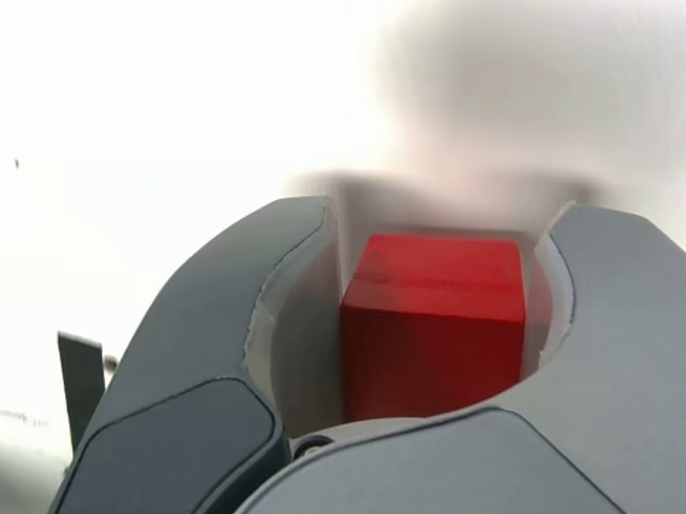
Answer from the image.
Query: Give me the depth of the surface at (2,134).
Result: 185 millimeters.
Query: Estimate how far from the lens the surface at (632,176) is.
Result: 149 millimeters.
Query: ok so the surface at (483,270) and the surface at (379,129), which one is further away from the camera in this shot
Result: The farther one is the surface at (379,129).
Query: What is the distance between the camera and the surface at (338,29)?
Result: The camera is 147 millimeters from the surface at (338,29).
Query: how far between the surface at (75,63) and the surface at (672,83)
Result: My estimate is 167 millimeters.
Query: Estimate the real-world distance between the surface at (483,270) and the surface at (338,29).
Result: That's roughly 74 millimeters.
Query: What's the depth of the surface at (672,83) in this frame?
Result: Around 137 millimeters.
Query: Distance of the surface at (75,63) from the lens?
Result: 167 millimeters from the camera.
